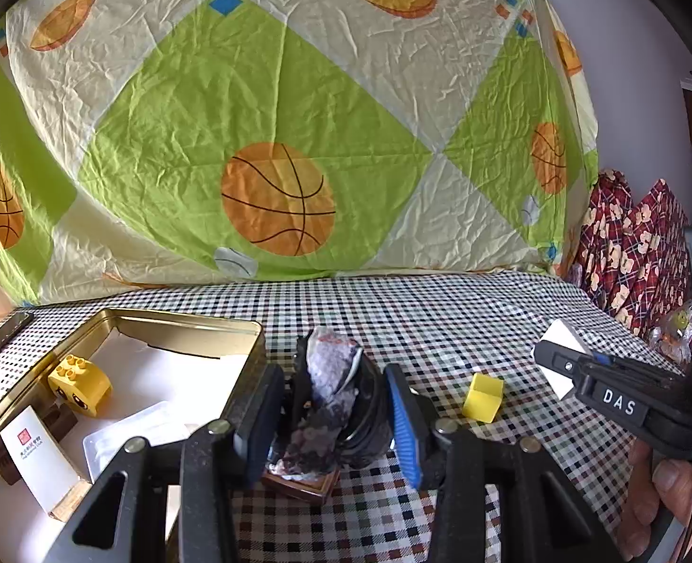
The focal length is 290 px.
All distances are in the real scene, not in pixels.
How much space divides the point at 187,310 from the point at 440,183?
0.421 metres

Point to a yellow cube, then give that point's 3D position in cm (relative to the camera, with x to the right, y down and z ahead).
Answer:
(484, 397), at (11.0, 8.9, 19.6)

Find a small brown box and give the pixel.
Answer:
(301,484)

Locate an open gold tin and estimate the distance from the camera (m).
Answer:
[190,327], 0.240 m

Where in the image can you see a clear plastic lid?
[115, 440]

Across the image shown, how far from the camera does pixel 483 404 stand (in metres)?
0.197

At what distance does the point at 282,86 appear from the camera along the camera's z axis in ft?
1.018

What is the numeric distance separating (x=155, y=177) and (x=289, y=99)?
20.4 cm

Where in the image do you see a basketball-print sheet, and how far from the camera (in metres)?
(275, 164), 0.350 metres

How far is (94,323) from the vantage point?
0.707 ft

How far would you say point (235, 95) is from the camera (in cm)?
29.7

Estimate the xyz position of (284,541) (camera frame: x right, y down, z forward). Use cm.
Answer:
(-3.2, 14.3, 10.9)

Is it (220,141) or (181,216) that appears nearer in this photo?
(220,141)

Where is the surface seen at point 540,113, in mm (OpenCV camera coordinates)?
(411, -357, 428)

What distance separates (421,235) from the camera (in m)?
0.453

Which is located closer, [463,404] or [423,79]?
[463,404]

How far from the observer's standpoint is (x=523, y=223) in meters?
0.505

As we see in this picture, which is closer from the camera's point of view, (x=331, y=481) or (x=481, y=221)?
(x=331, y=481)

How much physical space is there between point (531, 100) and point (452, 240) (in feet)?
1.189

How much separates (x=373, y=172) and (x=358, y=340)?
234 millimetres

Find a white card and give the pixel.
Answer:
(38, 455)

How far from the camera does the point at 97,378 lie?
16.0cm

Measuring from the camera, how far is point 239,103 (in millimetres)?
303
